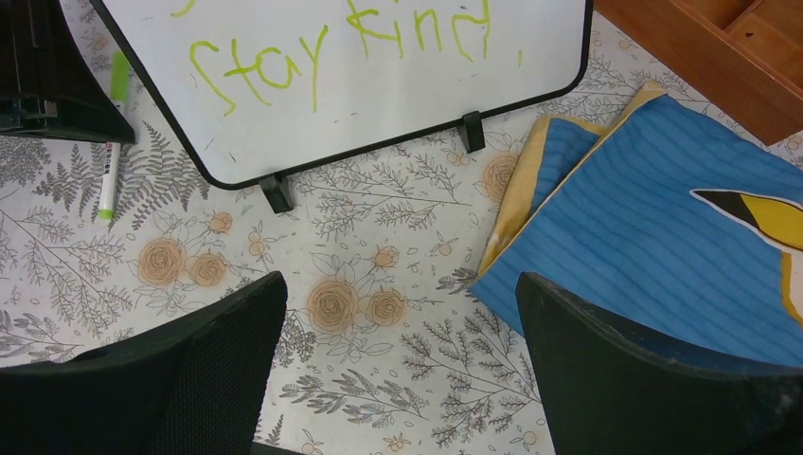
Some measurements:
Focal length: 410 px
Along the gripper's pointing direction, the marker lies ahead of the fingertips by 190 millimeters.
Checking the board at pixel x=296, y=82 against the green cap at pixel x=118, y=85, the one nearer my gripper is the board.
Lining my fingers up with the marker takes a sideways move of 249 millimeters to the left.
